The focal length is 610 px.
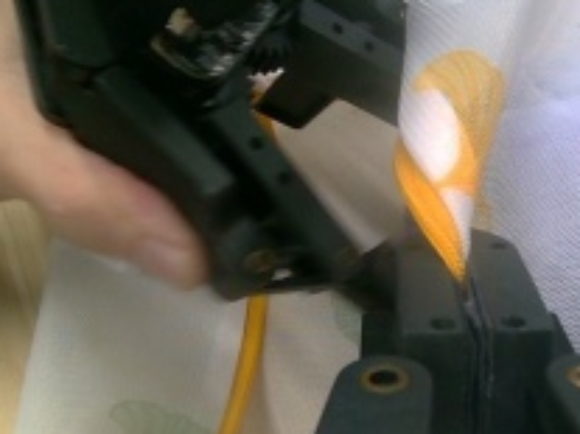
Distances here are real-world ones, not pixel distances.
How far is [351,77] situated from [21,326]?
6.10 inches

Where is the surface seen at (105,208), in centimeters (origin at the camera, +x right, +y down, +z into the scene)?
(-4.1, -0.2, 14.8)

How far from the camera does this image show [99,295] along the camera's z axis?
0.236 metres

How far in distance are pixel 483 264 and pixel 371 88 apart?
9.1 centimetres

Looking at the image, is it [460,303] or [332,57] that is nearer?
[460,303]

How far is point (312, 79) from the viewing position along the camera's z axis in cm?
17.5

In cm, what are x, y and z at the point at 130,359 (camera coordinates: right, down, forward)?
(-5.3, 4.9, 21.7)

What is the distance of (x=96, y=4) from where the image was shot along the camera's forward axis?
131 millimetres

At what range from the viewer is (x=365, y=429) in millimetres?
61

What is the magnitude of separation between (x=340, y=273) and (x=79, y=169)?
64 mm

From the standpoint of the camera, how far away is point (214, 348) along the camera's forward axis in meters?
0.211

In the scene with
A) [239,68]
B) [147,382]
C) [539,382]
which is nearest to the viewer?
[539,382]

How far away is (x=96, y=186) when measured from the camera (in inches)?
5.82

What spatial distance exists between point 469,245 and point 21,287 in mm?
204

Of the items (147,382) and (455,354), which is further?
(147,382)

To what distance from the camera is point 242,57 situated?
0.138 metres

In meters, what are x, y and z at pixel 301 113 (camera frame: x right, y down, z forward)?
(0.004, -0.033, 0.198)

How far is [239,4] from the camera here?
0.121 metres

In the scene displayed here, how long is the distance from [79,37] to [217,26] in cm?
2.6

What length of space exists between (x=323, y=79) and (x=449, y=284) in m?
0.100

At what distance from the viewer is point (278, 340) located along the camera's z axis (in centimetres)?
20.3

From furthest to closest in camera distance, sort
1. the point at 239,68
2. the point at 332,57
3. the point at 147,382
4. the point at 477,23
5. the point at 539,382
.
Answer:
the point at 147,382 > the point at 332,57 > the point at 239,68 > the point at 477,23 > the point at 539,382

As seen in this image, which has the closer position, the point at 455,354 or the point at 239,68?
the point at 455,354
